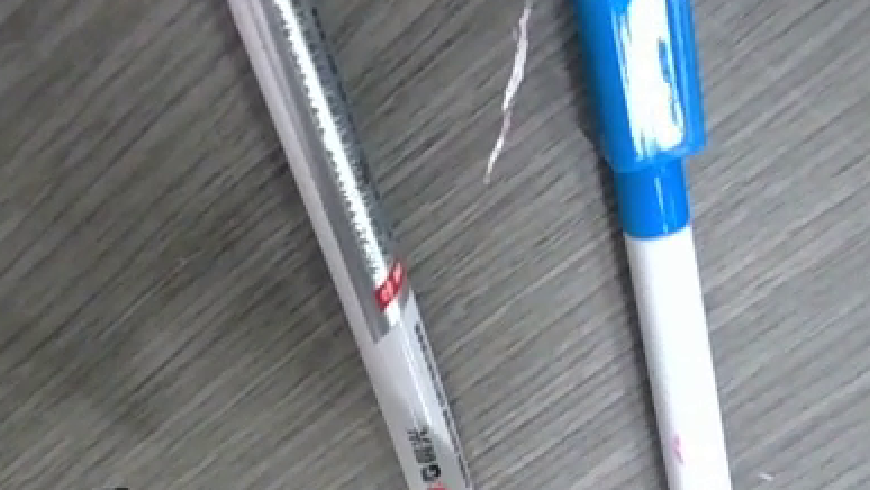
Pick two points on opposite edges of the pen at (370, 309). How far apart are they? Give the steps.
Physical span ≈ 1.1 cm
Edges: (346, 318), (414, 295)
Span in the image = √((414 - 346)² + (318 - 295)²) = 72 px
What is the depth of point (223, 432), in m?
0.163
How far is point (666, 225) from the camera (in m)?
0.131
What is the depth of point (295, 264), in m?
0.147
